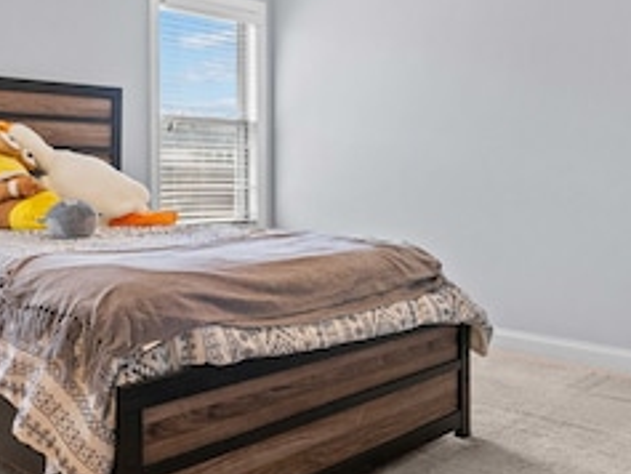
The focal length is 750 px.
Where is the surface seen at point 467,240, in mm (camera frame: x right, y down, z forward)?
(831, 8, 4470)

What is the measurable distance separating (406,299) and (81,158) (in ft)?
6.05

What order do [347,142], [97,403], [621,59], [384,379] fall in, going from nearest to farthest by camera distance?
1. [97,403]
2. [384,379]
3. [621,59]
4. [347,142]

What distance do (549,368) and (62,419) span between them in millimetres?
2847

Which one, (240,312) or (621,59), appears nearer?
(240,312)

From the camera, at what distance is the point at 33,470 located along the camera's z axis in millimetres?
1919

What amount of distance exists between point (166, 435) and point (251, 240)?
1.13 metres

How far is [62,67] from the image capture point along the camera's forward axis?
3.93 meters

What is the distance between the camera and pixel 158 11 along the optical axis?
4434 millimetres

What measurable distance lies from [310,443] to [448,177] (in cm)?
259

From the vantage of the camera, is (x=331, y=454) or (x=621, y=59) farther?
(x=621, y=59)

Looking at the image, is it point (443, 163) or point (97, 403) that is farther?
point (443, 163)

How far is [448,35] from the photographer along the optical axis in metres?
4.42

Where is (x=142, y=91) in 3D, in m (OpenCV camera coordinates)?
(-1.06, -0.88, 4.38)

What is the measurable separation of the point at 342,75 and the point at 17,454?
3.52 m

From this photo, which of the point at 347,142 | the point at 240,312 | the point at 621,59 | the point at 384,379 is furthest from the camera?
the point at 347,142

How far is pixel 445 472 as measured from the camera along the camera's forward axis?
260cm

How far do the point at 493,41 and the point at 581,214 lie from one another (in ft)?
3.43

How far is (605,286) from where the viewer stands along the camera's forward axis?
4018 millimetres

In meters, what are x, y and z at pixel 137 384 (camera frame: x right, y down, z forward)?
(-0.42, 0.34, 1.71)

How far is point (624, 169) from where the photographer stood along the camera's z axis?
155 inches

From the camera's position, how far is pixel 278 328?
6.82ft

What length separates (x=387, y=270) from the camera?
2.55 m
